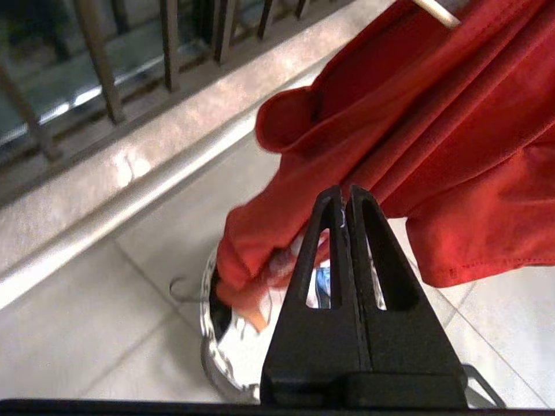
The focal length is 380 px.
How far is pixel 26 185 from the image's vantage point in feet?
2.245

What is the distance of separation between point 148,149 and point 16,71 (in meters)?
0.254

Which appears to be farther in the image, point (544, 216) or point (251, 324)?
point (251, 324)

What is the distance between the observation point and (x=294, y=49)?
944mm

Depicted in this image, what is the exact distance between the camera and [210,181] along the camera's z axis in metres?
1.047

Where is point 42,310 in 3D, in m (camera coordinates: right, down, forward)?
(-0.513, 0.226, 0.866)

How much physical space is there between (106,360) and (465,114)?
0.931 meters

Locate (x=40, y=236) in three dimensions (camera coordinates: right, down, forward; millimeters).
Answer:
(-412, 50, 693)

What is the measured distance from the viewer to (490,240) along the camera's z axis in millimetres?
223

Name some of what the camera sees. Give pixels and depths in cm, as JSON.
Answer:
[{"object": "basket", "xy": [213, 341], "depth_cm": 66.5}, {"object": "floor tiles", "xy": [55, 353], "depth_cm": 85.5}]

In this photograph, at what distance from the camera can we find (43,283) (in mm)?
847

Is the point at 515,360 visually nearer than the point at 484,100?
No

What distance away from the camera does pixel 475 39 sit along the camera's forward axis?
154 mm

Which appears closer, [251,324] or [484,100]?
[484,100]

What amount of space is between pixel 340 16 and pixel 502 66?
982 mm

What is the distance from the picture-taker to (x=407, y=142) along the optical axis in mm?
191

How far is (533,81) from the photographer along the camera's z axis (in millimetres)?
162

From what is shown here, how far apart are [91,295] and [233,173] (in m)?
0.462
